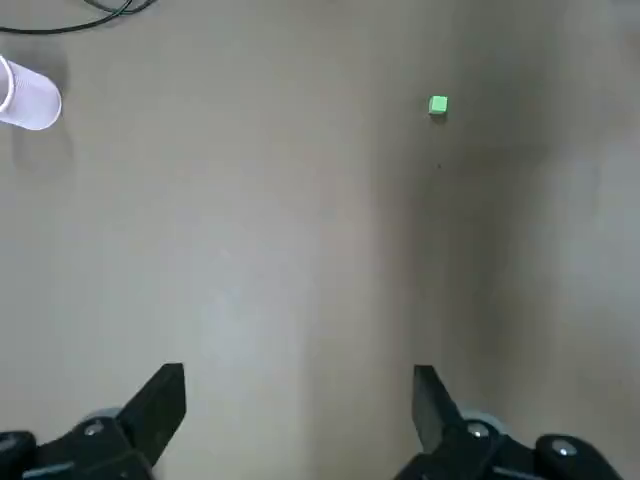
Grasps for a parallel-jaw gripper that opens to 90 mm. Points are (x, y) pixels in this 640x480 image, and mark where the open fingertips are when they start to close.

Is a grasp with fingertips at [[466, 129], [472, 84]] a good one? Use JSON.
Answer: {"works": false, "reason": "misses"}

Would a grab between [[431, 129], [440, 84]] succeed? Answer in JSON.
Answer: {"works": true}

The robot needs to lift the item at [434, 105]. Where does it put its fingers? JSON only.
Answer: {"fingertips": [[421, 107], [451, 107]]}

